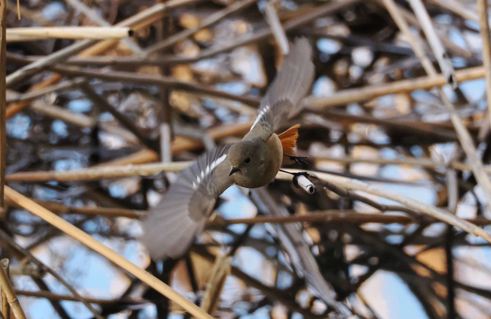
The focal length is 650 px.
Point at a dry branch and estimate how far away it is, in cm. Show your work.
Location: (390, 88)
Edge pixels: (303, 101), (483, 70)
Span in pixels = √((483 − 303)² + (101 − 70)²) = 183 px
True span ≈ 15.8 cm
Distance = focal length × true span / span in pixels = 650 × 15.8 / 183 = 56.1 cm
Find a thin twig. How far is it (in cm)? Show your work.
Location: (154, 81)
Edge pixels: (49, 68), (257, 99)
Span in pixels = √((257 − 49)² + (99 − 68)²) = 210 px
True span ≈ 18.2 cm
Distance = focal length × true span / span in pixels = 650 × 18.2 / 210 = 56.3 cm
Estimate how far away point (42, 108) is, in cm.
67.2
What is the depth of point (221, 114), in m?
0.747
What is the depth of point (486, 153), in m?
0.626
